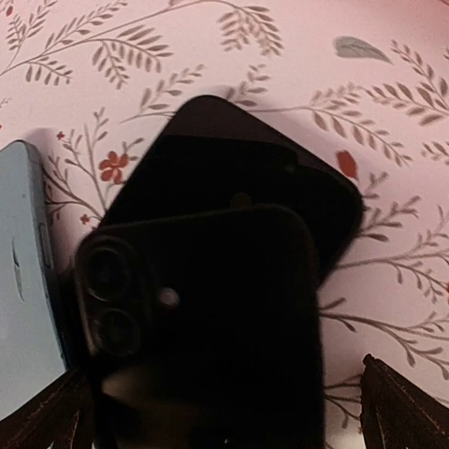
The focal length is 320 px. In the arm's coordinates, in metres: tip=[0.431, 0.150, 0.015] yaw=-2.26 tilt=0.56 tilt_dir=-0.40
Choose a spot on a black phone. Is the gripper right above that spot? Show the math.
Black phone: at (217, 159)
Where the gripper would land: (226, 385)
Offset right in the image ~ -0.002 m
Offset up in the image ~ 0.073 m
Image right, in the arm's axes = (cos(yaw), sin(yaw)) = (cos(-2.26), sin(-2.26)) = (-0.636, -0.772)
Image up, in the arm's axes = (-sin(yaw), cos(yaw)) = (0.772, -0.636)
Move = offset right * image right + offset up * image up = -0.002 * (-0.636, -0.772) + 0.073 * (0.772, -0.636) = (0.058, -0.045) m
New position = tip + move = (0.431, 0.150) + (0.058, -0.045) = (0.489, 0.105) m
Length of the move = sqrt(0.058**2 + (-0.045)**2) = 0.073 m
Lined up (within 0.02 m)? 0.073 >= 0.02, so no
